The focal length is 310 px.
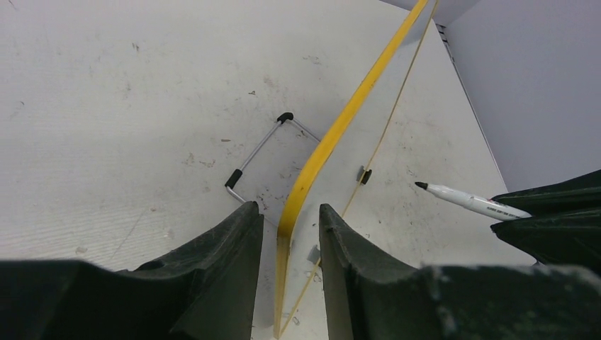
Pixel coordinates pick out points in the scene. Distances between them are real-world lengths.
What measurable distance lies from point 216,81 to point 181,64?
0.158 ft

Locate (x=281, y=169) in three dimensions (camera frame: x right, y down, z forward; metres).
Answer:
(-0.024, -0.006, 0.429)

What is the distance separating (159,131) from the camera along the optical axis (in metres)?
0.357

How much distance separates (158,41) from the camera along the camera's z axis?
395 mm

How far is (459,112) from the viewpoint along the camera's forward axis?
0.770 m

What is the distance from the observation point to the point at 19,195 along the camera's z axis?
27.2cm

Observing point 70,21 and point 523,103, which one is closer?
point 70,21

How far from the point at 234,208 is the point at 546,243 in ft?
0.978

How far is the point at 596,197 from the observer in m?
0.181

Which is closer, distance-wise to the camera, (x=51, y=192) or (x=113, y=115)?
(x=51, y=192)

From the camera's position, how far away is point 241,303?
0.095 meters

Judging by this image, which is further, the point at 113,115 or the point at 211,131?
the point at 211,131

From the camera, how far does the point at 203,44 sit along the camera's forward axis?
16.93 inches

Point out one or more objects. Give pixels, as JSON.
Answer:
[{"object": "wire stand", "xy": [256, 151]}]

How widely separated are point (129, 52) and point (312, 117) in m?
0.266

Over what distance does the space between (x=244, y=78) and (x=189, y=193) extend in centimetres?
19.5

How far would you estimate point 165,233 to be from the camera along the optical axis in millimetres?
325

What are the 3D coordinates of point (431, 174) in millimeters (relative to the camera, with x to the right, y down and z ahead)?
(267, 1, 615)
